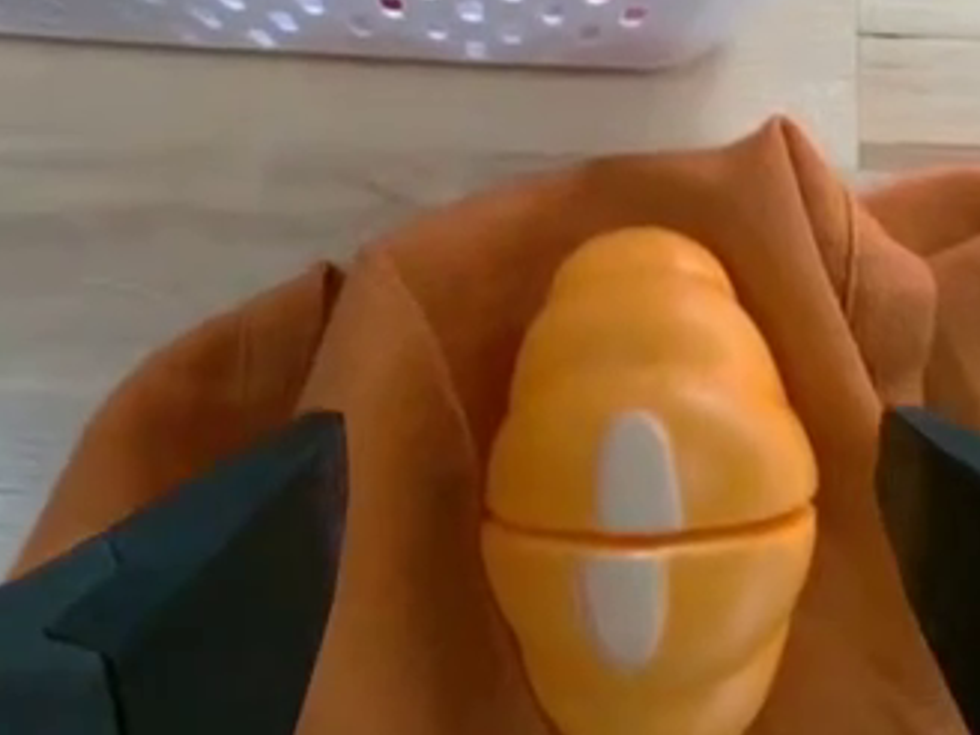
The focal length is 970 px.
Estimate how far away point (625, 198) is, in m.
0.142
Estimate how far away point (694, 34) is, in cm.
14.4
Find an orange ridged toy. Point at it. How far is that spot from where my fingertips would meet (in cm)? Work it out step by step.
Where the fingertips would meet: at (629, 446), depth ≈ 10.9 cm
Orange ridged toy: at (649, 503), depth ≈ 11.3 cm
Forward = object depth − fingertip depth = 11.3 − 10.9 = 0.4 cm
Right of the fingertips ≈ 0.3 cm
Down from the fingertips ≈ 0.7 cm
Total distance = √(forward² + right² + down²) = √(0.4² + 0.3² + 0.7²) = 0.9 cm
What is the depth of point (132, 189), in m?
0.158
